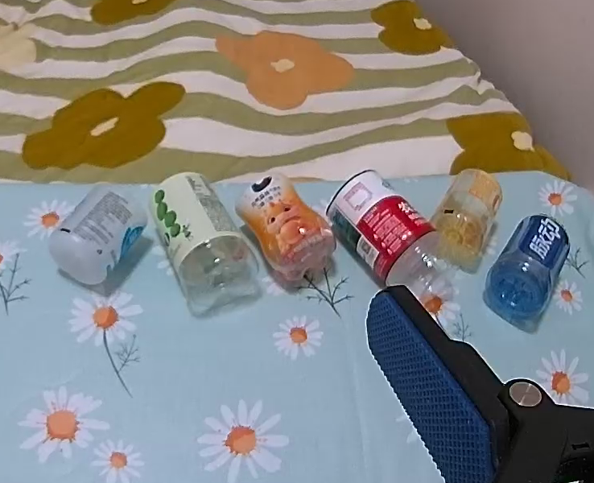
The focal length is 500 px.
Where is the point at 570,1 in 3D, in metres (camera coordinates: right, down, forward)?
(0.635, -0.460, 0.875)

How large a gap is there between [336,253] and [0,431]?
33.1 cm

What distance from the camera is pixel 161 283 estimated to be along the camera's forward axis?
428 millimetres

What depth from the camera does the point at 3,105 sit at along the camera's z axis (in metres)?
0.836

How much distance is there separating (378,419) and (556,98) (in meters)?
0.927

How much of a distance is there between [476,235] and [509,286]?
0.059 meters

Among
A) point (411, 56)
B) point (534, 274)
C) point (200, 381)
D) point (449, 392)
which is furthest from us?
point (411, 56)

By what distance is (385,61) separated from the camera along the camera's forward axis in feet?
3.430

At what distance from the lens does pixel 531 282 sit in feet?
1.344

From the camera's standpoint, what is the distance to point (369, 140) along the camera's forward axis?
758mm

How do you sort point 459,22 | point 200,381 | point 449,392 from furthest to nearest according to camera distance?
point 459,22
point 200,381
point 449,392

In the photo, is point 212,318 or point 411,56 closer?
point 212,318

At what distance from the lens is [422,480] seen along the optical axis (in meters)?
0.343

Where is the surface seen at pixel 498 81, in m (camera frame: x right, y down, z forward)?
(0.557, -0.384, 1.201)

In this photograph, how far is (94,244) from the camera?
0.378 meters

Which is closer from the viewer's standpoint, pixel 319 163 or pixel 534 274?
pixel 534 274

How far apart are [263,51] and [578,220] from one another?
0.750 metres

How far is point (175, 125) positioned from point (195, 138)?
0.159ft

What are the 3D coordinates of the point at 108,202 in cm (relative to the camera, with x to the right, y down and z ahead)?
(-16.0, -3.2, 40.2)

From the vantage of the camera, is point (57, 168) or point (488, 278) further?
point (57, 168)

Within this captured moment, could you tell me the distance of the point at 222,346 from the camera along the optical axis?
15.66 inches

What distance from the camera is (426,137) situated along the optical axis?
0.753 meters

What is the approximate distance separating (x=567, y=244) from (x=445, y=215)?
13.8cm
